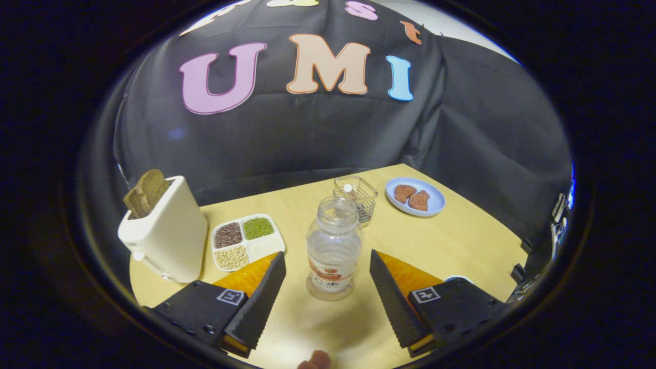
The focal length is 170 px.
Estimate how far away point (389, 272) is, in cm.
9.9
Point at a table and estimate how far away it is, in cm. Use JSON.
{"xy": [461, 241], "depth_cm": 31.9}
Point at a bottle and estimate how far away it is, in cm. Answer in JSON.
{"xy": [333, 246], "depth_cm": 15.1}
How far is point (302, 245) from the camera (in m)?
0.316
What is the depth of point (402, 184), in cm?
53.2
